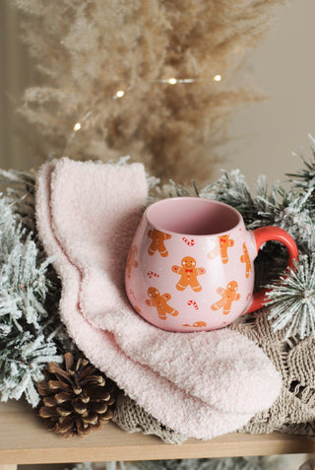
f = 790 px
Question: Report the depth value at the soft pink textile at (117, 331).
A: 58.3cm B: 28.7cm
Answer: A

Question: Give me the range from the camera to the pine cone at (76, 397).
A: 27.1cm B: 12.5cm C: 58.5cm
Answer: C

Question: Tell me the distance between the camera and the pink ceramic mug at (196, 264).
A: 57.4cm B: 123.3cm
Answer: A

